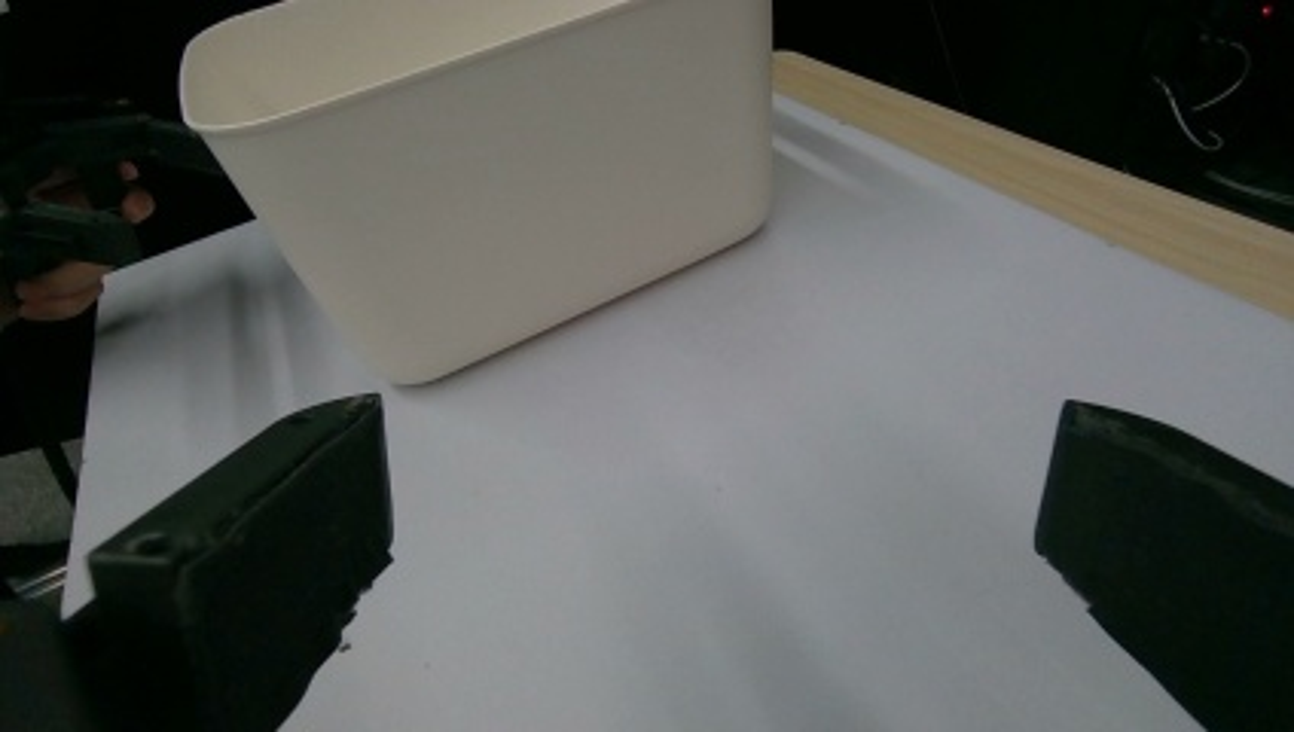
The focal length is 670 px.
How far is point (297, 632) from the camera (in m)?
0.069
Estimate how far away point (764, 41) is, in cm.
30.5
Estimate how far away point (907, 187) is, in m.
0.389
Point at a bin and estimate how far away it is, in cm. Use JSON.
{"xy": [489, 169], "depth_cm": 27.6}
